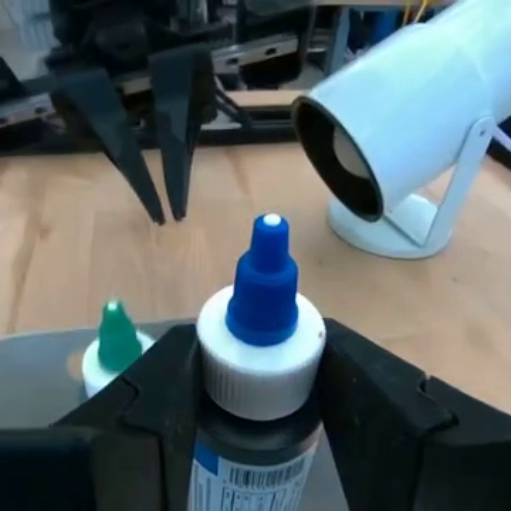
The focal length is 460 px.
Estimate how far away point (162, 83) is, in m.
0.206
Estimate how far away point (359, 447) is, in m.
0.079
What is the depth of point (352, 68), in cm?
31.0
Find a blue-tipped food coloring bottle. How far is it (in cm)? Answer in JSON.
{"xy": [260, 305], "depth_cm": 8.4}
